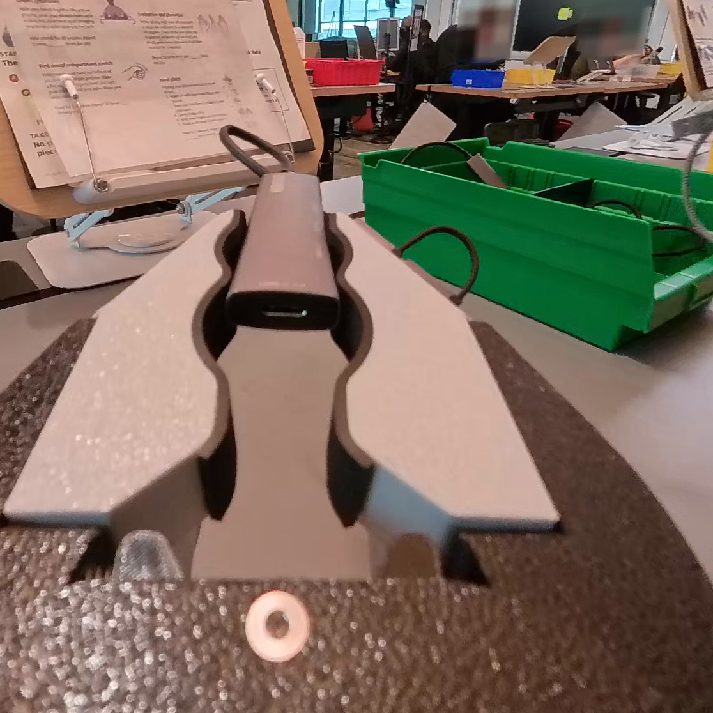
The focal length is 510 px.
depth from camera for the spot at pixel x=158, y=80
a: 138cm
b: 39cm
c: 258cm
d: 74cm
b

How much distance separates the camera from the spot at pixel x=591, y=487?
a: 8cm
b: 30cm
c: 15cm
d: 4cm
a

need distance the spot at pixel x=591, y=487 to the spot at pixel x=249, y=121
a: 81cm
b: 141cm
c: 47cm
c

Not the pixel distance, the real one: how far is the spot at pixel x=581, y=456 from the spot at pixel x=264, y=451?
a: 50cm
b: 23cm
b

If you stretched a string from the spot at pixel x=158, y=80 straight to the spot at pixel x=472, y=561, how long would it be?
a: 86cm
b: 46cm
b

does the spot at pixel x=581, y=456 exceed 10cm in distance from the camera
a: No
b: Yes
a

